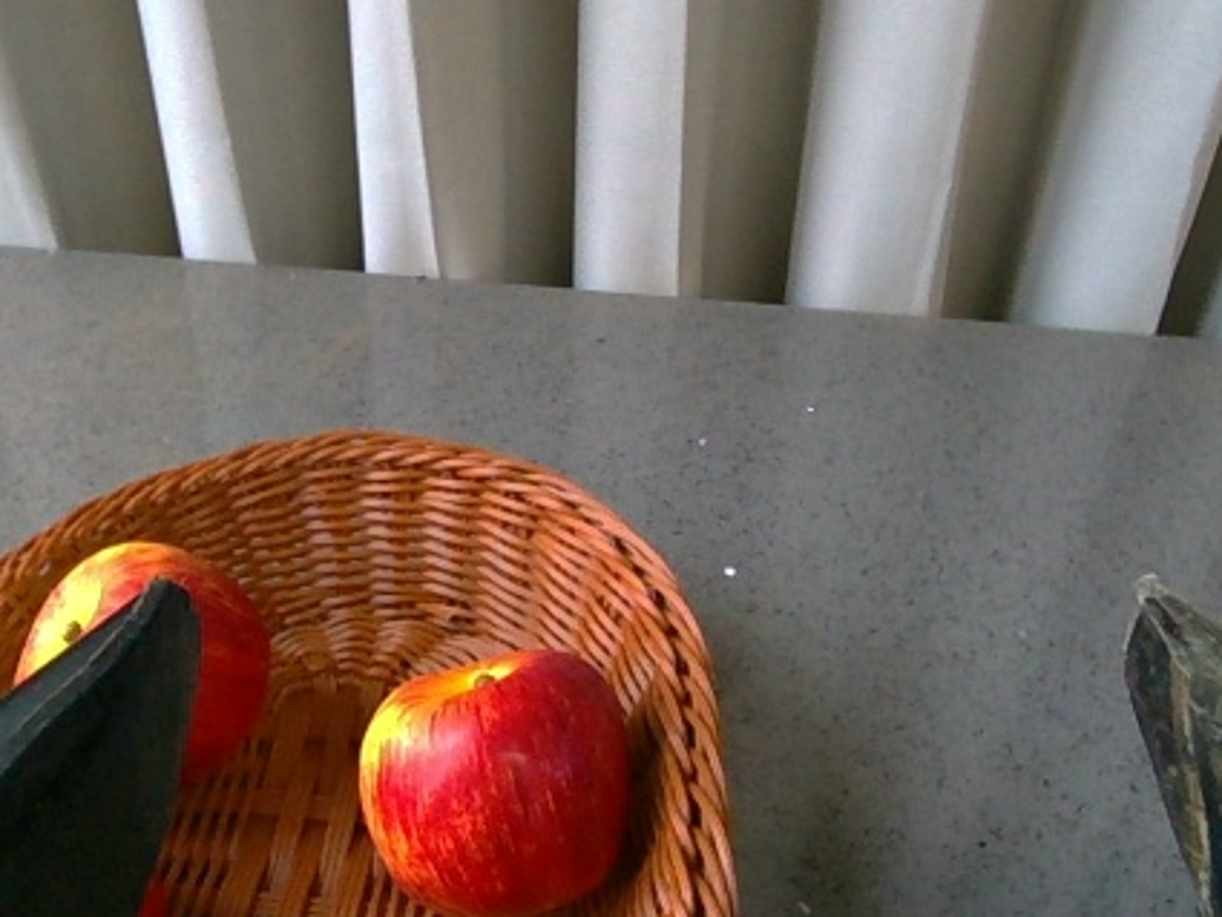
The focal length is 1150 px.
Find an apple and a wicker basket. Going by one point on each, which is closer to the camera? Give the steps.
Apple: pixel (495, 766), depth ≈ 28.3 cm
Wicker basket: pixel (392, 553), depth ≈ 43.4 cm
Compare the depths: 28.3 < 43.4
Closer: apple
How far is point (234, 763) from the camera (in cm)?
37.2
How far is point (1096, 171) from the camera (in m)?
0.628
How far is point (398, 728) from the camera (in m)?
0.297
